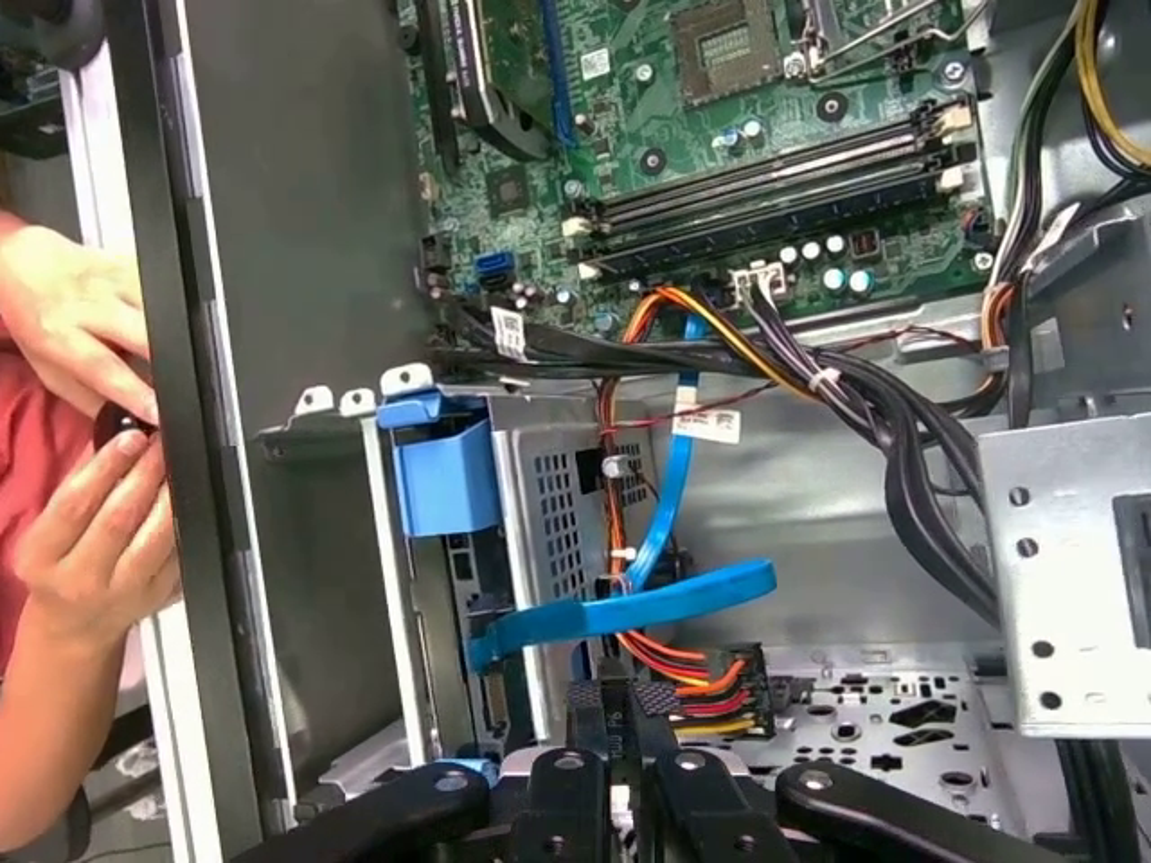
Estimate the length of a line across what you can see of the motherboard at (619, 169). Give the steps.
Physical size ≈ 25.1 cm
Edge pixels: (421, 169), (982, 169)
Size in pixels = 982 - 421 = 561 px
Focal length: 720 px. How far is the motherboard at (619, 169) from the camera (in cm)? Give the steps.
Depth = focal length × physical size / size in pixels = 720 × 25.1 / 561 = 32.2 cm
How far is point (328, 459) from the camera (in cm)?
27.5
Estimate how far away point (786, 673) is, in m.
0.30
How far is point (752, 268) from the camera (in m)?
0.28
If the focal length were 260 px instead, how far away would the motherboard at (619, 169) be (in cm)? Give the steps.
Depth = focal length × physical size / size in pixels = 260 × 25.1 / 561 = 11.6 cm
